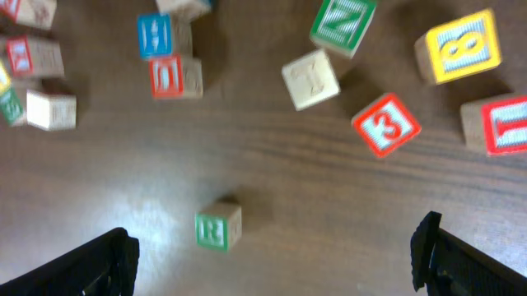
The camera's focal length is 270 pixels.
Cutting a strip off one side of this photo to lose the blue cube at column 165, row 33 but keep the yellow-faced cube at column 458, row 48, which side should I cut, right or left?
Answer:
Left
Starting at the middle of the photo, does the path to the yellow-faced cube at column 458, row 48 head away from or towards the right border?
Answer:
Towards
